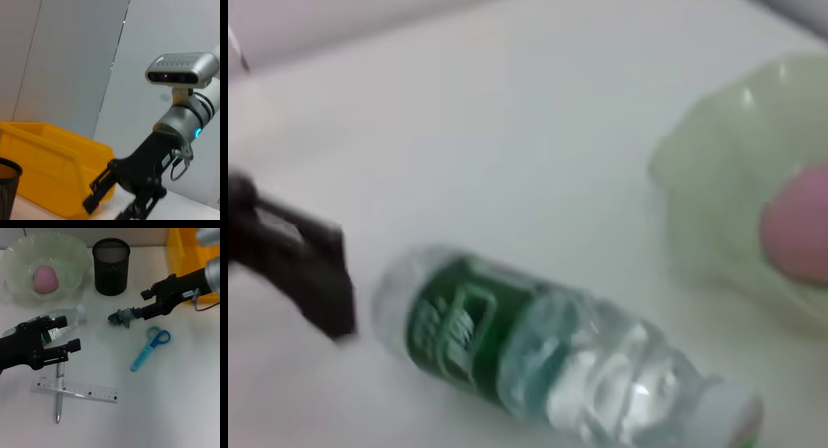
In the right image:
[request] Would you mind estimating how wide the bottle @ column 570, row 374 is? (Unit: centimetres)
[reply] The bottle @ column 570, row 374 is roughly 5.6 centimetres across.
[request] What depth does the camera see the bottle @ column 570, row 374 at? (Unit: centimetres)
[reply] The distance from the camera to the bottle @ column 570, row 374 comes out to 32.1 centimetres.
